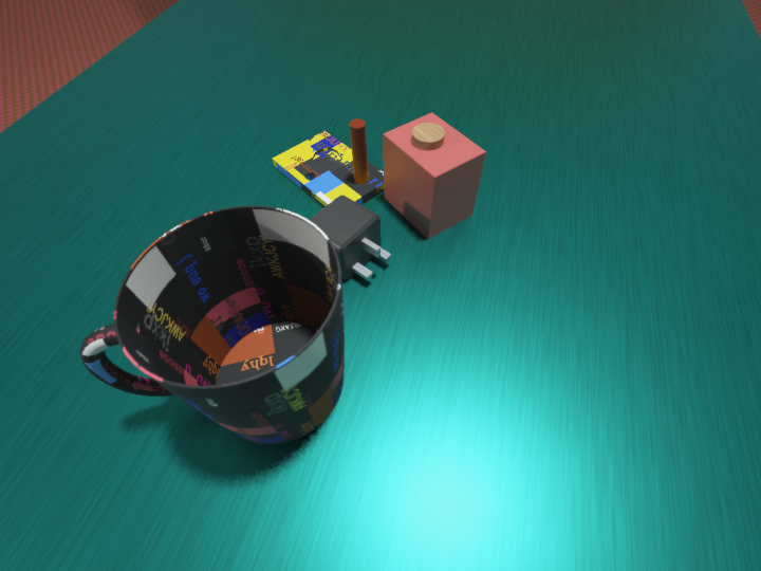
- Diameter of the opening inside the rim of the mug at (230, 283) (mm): 98 mm
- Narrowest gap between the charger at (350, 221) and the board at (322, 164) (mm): 13 mm
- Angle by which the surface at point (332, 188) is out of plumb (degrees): 90 degrees
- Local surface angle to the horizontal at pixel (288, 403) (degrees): 86 degrees
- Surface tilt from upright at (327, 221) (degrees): 90 degrees
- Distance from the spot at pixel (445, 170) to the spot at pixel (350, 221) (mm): 76 mm
